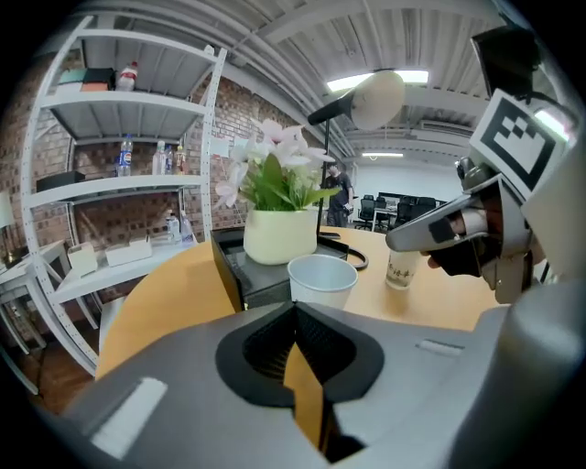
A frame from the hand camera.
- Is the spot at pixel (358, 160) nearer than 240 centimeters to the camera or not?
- No
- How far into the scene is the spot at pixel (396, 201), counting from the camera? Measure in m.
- 4.090 meters
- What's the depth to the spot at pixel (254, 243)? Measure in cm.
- 18.7 centimeters
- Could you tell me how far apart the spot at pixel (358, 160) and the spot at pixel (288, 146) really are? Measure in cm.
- 541.1 centimeters
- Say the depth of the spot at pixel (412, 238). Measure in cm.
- 9.7 centimeters
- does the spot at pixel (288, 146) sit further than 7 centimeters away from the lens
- Yes
